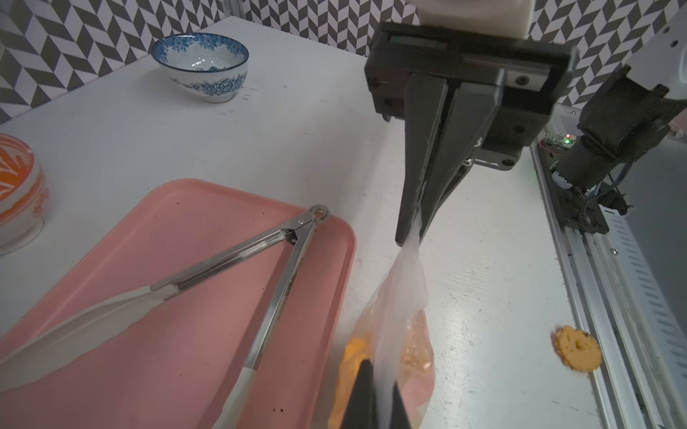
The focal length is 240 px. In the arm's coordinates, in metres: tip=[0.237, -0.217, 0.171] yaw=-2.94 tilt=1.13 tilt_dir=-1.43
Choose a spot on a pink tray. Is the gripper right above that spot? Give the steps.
Pink tray: pixel (158, 377)
Where the gripper would land: (343, 400)
Gap right in the image ~ -0.161 m
Gap up in the image ~ 0.015 m
Image right, in the arm's axes = (cos(yaw), sin(yaw)) = (cos(-2.94), sin(-2.94)) = (-0.980, -0.200)
Image up, in the arm's axes = (-sin(yaw), cos(yaw)) = (0.200, -0.980)
Move = gap right * image right + gap up * image up = -0.161 * (-0.980, -0.200) + 0.015 * (0.200, -0.980) = (0.161, 0.018) m
New position = tip + move = (0.237, -0.217) + (0.161, 0.018) = (0.398, -0.199) m
Distance to move = sqrt(0.161**2 + 0.018**2) = 0.162 m
Lined up (within 0.02 m)? 0.162 >= 0.02, so no
